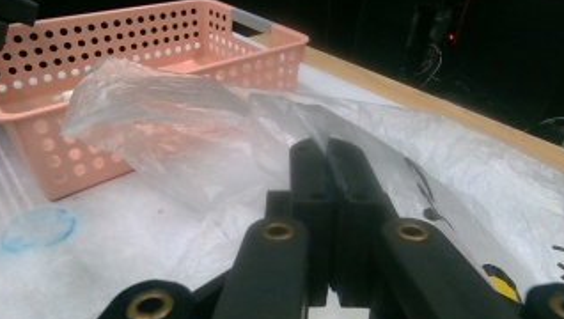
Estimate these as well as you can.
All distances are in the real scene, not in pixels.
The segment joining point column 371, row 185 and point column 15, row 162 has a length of 365 mm.
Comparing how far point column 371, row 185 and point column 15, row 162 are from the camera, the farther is point column 15, row 162.
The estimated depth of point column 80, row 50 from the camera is 451 mm.
